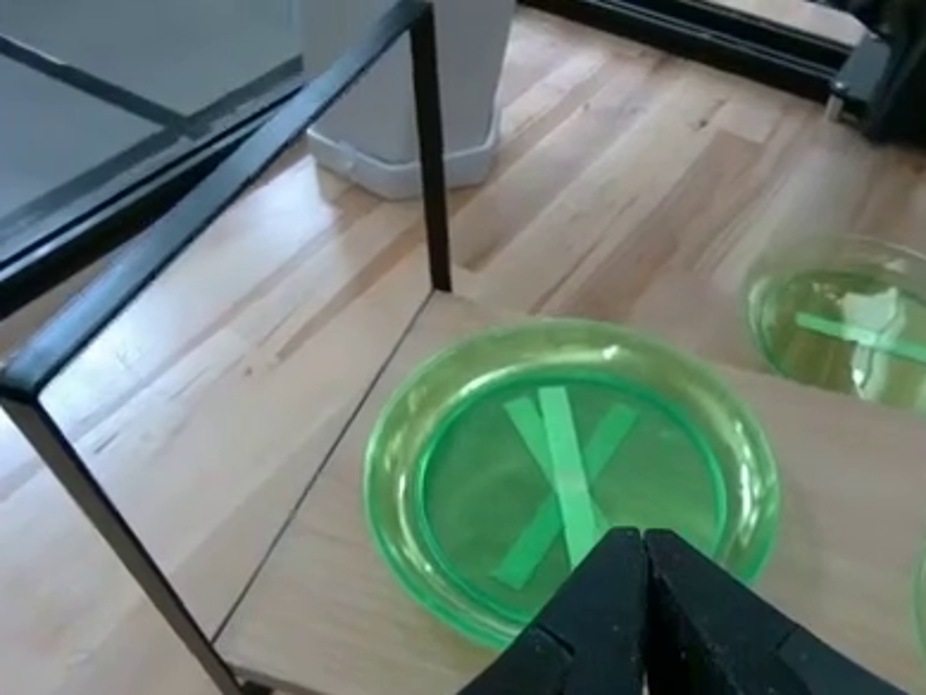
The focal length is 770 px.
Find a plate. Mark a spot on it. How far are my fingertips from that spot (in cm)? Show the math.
Where the fingertips would meet: pixel (650, 565), depth ≈ 11.0 cm
Plate: pixel (560, 434), depth ≈ 32.4 cm
Ahead = object depth - fingertip depth = 32.4 - 11.0 = 21.4 cm
Right of the fingertips ≈ -1.8 cm
Down from the fingertips ≈ -1.7 cm
Straight-line distance = sqrt(ahead^2 + right^2 + down^2) = sqrt(21.4^2 + (-1.8)^2 + (-1.7)^2) = 21.5 cm
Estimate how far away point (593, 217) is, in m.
0.500
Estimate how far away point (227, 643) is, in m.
0.268
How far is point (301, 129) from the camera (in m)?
0.220
